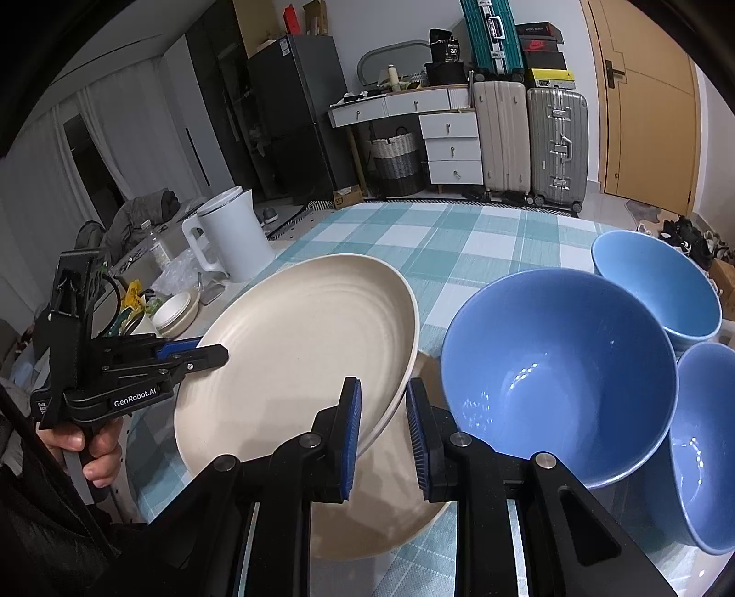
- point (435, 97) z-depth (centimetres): 138.2
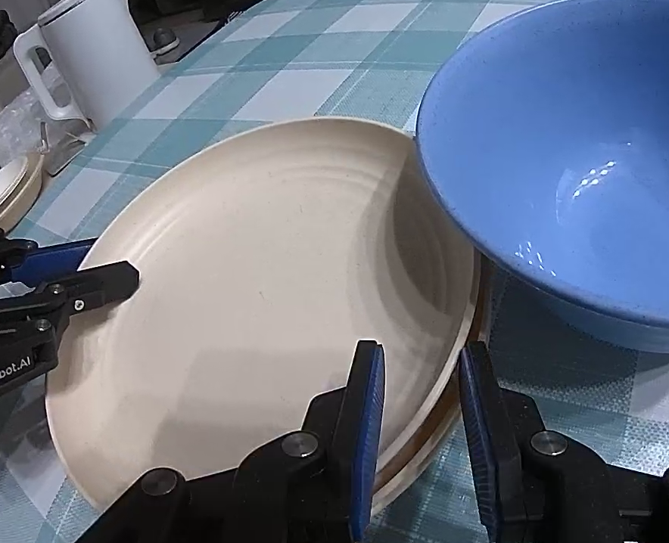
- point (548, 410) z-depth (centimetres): 15.9
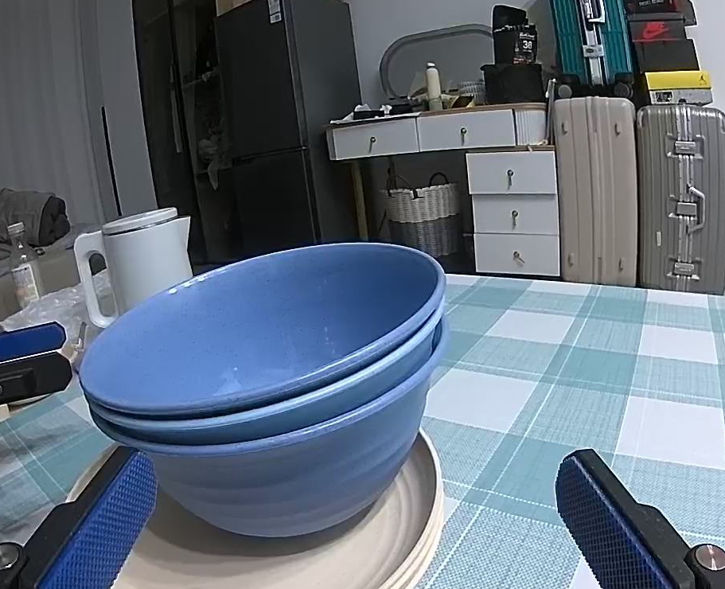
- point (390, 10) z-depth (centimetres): 249.6
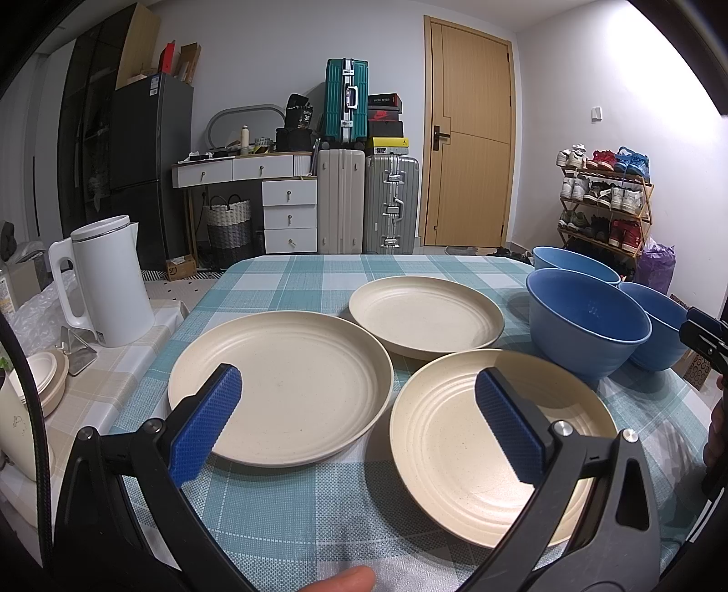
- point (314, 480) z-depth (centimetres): 17.4
